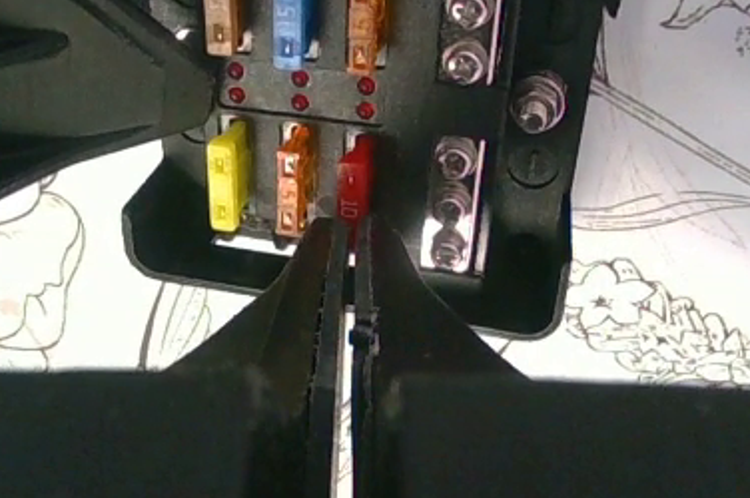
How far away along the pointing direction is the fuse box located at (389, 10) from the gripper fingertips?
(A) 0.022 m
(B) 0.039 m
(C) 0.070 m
(A) 0.022 m
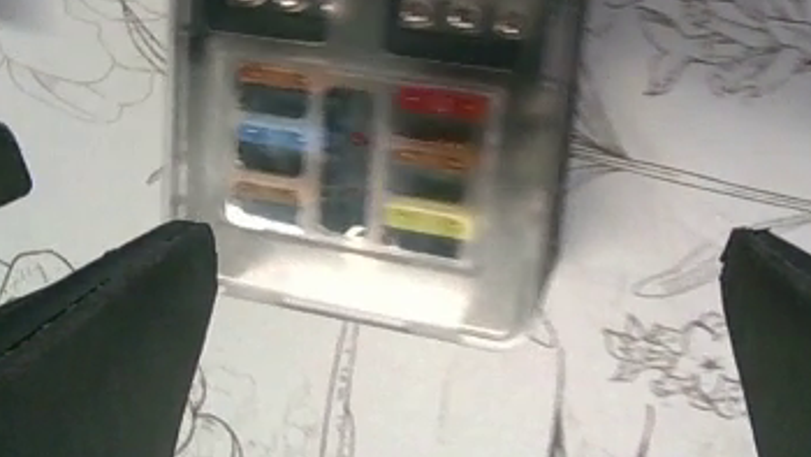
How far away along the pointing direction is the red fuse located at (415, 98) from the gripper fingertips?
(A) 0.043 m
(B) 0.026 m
(A) 0.043 m
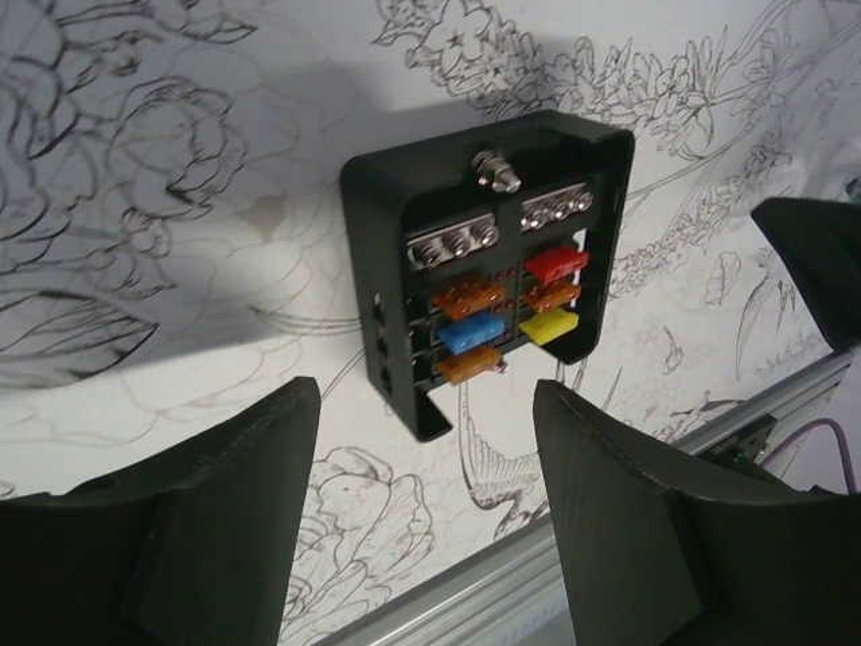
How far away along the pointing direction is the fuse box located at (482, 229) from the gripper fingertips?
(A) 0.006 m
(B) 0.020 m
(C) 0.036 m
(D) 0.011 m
(C) 0.036 m
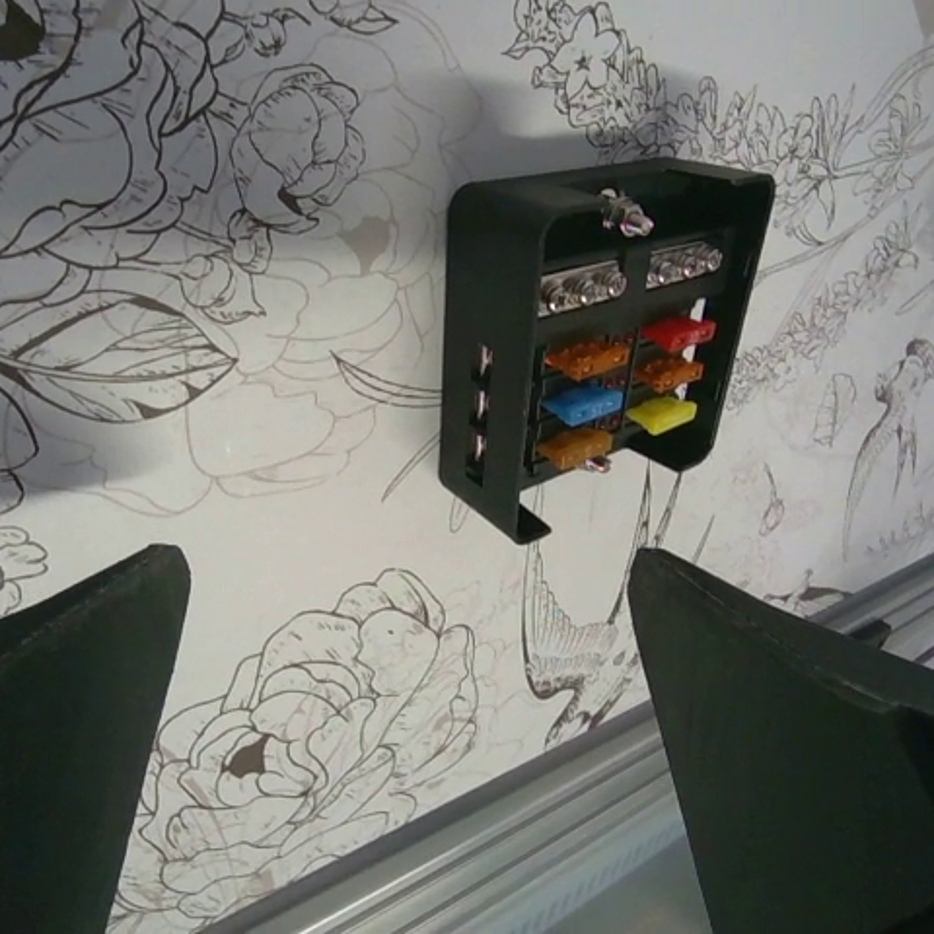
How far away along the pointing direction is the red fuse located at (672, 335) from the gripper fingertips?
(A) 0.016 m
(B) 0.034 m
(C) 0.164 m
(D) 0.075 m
(D) 0.075 m
